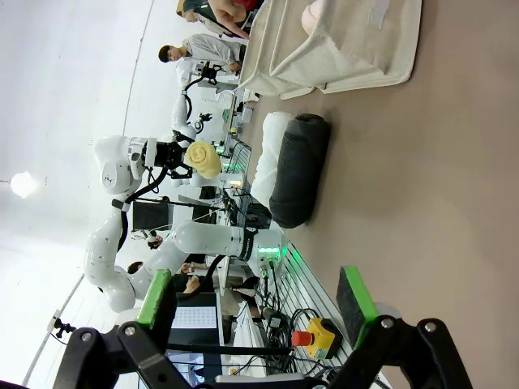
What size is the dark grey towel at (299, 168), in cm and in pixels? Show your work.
True span ≈ 21.2 cm
Endpoints: (287, 228), (311, 114)
Span in pixels = √((311 − 287)² + (228 − 114)²) = 116 px
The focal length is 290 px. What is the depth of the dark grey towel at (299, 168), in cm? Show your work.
Depth = focal length × true span ÷ span in pixels = 290 × 21.2 ÷ 116 = 53.0 cm
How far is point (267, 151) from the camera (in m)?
0.67
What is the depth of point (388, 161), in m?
0.34
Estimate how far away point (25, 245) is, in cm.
338.4
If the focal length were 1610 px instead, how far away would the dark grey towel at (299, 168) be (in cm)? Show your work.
Depth = focal length × true span ÷ span in pixels = 1610 × 21.2 ÷ 116 = 294.2 cm
